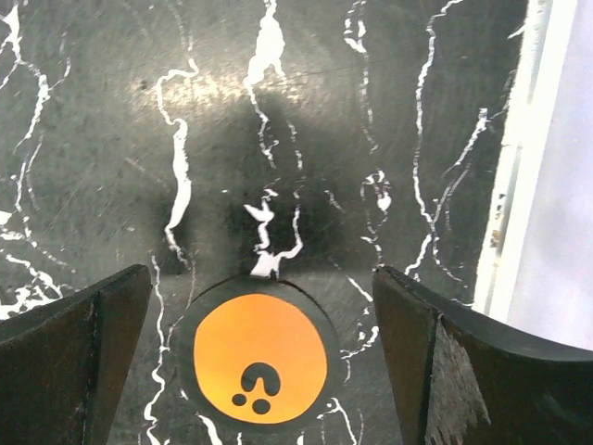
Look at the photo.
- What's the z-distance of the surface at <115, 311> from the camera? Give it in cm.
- Roughly 11.6 cm.
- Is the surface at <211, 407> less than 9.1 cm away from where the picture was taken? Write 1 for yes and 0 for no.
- 0
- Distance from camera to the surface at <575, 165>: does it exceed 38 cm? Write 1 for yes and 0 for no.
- 0
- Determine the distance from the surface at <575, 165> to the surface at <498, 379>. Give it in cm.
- Roughly 17.2 cm.
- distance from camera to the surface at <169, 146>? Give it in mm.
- Roughly 173 mm from the viewpoint.
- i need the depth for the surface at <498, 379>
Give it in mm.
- The depth is 68 mm.
